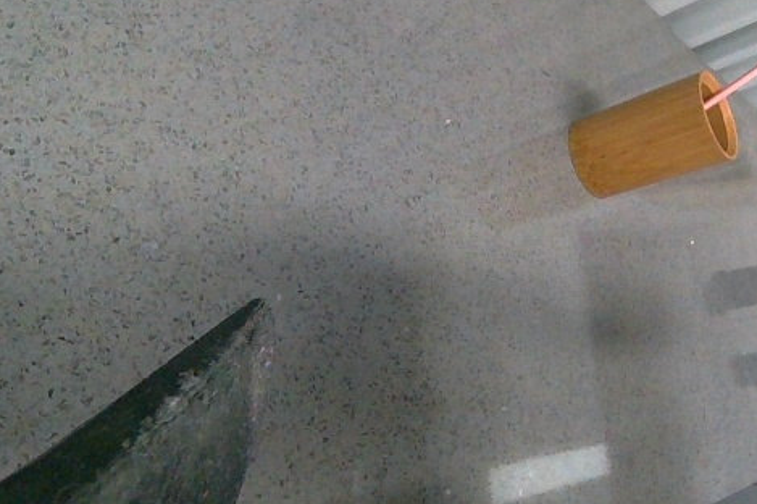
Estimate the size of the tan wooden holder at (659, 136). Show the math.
Physical span: about 14.4 cm
Edges: (573, 164), (731, 111)
Span in pixels = sqrt((731 - 573)^2 + (164 - 111)^2) = 167 px
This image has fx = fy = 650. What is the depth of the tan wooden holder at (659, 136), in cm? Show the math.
Distance = focal length * physical span / span in pixels = 650 * 14.4 / 167 = 56.0 cm
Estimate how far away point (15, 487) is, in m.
0.062
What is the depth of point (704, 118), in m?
0.510
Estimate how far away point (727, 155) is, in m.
0.537
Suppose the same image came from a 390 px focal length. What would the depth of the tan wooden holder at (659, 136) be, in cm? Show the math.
Distance = focal length * physical span / span in pixels = 390 * 14.4 / 167 = 33.6 cm
